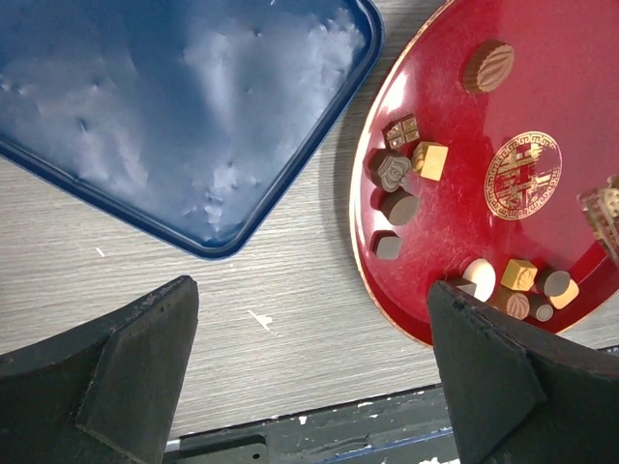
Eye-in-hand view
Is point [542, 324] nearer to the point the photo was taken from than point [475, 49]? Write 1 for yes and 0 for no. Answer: 0
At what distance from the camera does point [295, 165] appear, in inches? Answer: around 10.7 inches
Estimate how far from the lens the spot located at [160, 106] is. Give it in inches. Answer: around 9.5 inches
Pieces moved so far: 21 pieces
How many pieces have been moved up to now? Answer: So far, 21 pieces have been moved.
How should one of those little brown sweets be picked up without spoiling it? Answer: Gently, with a light grip.
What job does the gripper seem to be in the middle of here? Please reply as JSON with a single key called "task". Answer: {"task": "sorting or moving small chocolate-like pieces between a round plate and a tray"}
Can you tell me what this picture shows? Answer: A two-fingered gripper is above a wooden-looking surface with an empty blue tray on the left and a round red tray holding small brown, tan and cream pieces on the right.
